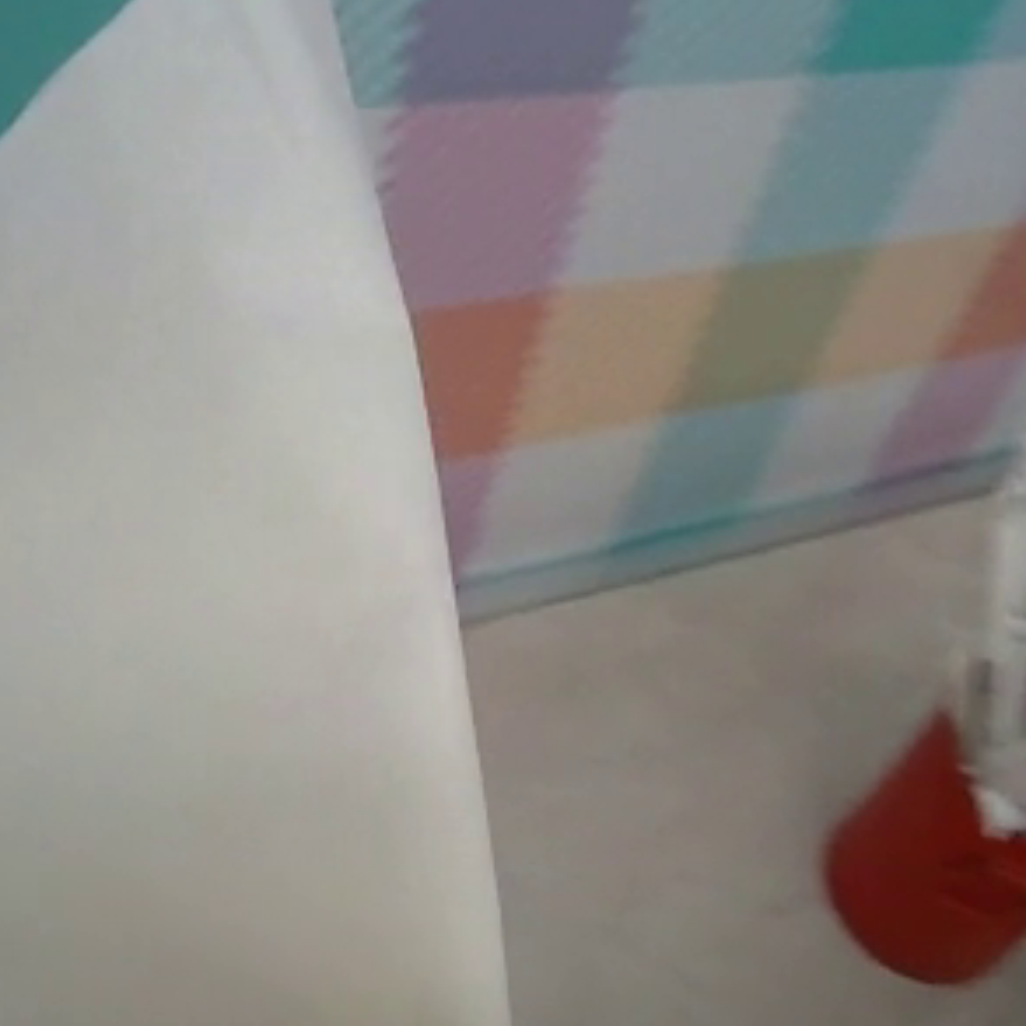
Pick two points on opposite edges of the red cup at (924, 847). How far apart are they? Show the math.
Real size ≈ 8.1 cm
Opposite edges: (866, 798), (1023, 933)
Size in the image = √((1023 − 866)² + (933 − 798)²) = 207 px
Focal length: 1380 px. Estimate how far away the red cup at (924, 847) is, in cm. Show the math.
Depth = focal length × real size ÷ size in the image = 1380 × 8.1 ÷ 207 = 54.0 cm
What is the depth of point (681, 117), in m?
0.511
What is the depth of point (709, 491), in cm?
73.1
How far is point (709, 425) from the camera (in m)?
0.680
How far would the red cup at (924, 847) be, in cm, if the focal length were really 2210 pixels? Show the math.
Depth = focal length × real size ÷ size in the image = 2210 × 8.1 ÷ 207 = 86.5 cm
